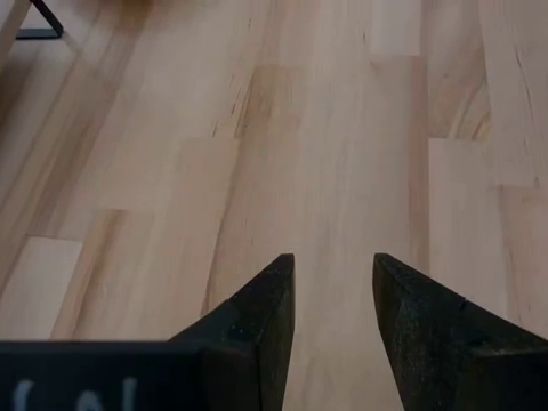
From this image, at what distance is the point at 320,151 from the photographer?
0.277 meters

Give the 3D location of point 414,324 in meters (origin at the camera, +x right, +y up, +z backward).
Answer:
(0.030, -0.025, -0.075)

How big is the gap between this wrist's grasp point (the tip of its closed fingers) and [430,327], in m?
0.042

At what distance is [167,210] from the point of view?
0.271 m

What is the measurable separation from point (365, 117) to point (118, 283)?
215 millimetres

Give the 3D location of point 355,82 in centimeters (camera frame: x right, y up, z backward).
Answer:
(6.7, 10.1, -30.0)

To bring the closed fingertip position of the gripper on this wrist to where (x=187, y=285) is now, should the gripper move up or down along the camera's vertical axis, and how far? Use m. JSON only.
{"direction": "down", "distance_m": 0.032}

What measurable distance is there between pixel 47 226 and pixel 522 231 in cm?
33.2

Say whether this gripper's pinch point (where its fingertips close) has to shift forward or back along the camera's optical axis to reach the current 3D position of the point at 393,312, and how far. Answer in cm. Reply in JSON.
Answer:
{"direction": "back", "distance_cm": 2.2}

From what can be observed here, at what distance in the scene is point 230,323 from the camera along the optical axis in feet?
0.215

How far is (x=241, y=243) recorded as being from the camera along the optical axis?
0.254m

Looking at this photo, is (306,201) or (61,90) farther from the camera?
(61,90)

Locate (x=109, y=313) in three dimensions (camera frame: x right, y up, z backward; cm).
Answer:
(-10.5, -6.9, -24.5)

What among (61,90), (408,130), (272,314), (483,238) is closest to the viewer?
(272,314)

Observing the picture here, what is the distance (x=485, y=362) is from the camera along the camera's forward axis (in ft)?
0.168

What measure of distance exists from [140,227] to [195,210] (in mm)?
40

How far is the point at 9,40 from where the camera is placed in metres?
0.302

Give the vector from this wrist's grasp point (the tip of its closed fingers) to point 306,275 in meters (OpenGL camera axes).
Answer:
(0.002, -0.026, -0.133)

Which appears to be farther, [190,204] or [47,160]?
[47,160]

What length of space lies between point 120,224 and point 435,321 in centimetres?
24.6

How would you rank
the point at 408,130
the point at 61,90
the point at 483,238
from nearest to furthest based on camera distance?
the point at 483,238
the point at 408,130
the point at 61,90

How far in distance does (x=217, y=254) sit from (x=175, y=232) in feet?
0.114

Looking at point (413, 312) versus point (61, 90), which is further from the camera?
point (61, 90)

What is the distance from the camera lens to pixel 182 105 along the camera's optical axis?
0.308m

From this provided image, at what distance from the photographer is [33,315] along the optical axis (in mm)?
249

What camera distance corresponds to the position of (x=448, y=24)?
31.7 cm

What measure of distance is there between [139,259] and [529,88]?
0.326 metres
